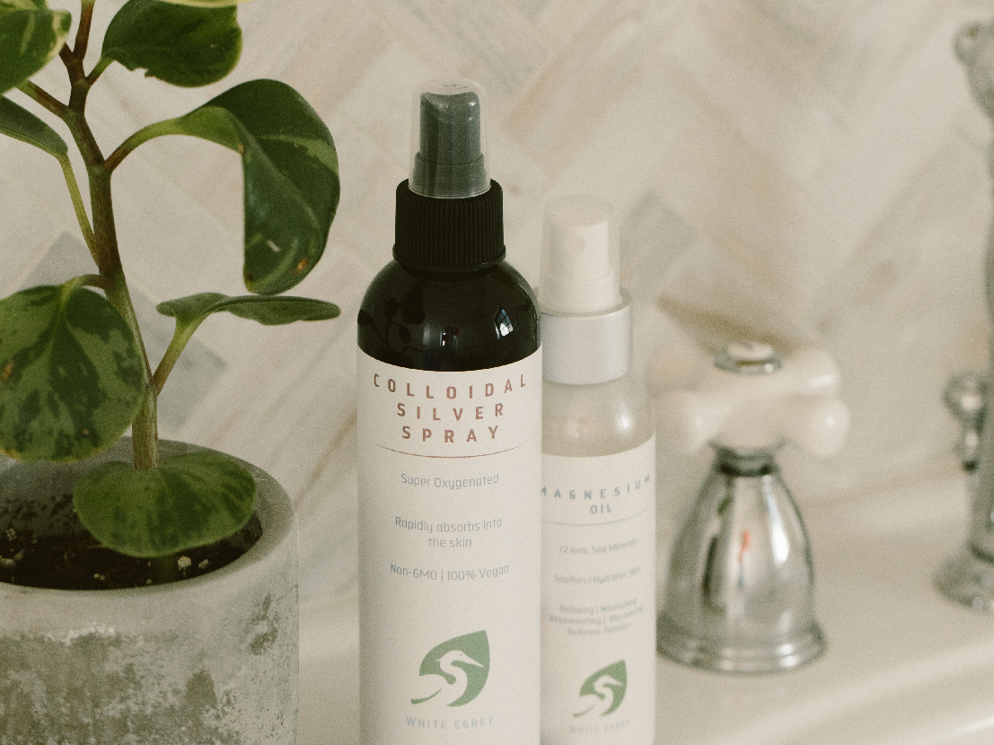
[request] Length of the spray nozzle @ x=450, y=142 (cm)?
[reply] 3.1 cm, roughly.
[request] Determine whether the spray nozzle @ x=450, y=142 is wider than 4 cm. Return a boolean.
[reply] False
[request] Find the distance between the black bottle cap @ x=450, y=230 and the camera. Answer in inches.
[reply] It's about 24.3 in away.
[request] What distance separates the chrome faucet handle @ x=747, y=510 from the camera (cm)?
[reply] About 76.5 cm from the camera.
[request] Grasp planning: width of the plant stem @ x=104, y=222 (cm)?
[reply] 0.8 cm, roughly.
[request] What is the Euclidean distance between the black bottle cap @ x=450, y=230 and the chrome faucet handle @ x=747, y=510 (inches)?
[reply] About 7.6 in apart.
